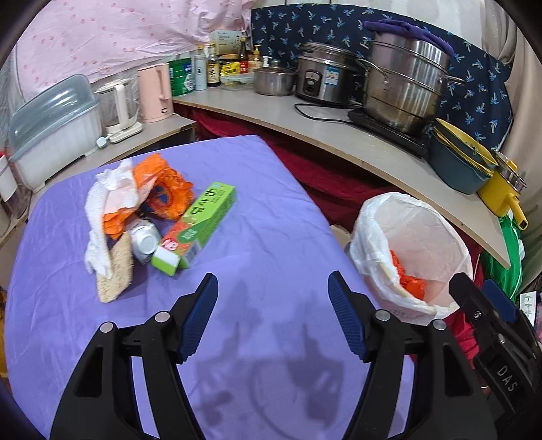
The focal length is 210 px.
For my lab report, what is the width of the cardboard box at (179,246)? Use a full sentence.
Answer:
For the cardboard box at (179,246), the width is 4.9 centimetres.
